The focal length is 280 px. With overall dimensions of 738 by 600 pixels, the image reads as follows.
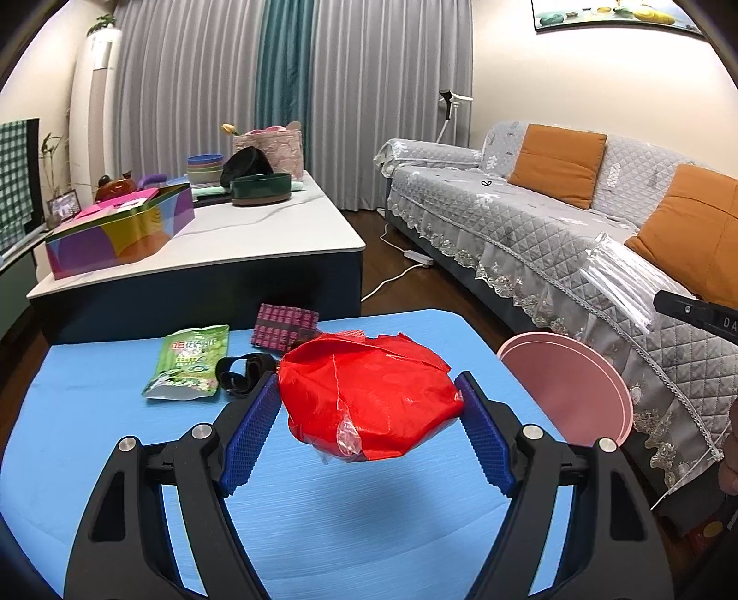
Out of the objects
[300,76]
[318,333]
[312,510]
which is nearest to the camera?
[312,510]

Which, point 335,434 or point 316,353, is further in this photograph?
point 316,353

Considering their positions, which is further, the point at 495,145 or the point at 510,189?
the point at 495,145

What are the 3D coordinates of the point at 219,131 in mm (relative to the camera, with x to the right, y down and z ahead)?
(-1083, -1219, 1572)

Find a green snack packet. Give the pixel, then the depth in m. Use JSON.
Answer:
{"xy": [189, 365], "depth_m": 0.278}

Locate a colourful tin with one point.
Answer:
[120,231]

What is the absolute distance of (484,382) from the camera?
0.947ft

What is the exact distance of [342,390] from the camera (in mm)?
101

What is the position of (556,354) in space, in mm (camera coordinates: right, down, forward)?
(334, 95, 421)

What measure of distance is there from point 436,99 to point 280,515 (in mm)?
2541

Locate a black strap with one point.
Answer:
(242,374)

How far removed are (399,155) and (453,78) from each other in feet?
3.78

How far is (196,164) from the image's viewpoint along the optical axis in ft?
2.13

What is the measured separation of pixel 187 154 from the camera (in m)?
1.57

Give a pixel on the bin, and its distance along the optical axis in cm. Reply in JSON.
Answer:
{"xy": [567, 388], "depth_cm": 41.6}

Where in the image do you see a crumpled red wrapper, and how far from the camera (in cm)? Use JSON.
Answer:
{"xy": [369, 397], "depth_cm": 9.7}

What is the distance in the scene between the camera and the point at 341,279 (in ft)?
1.17

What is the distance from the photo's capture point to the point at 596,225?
25.62 inches

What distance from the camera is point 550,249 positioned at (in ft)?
2.00

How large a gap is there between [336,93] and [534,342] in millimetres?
2097

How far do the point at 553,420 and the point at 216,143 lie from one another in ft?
7.64

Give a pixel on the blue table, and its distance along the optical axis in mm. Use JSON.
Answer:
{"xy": [323, 531], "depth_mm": 152}

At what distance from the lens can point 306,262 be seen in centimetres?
33.0
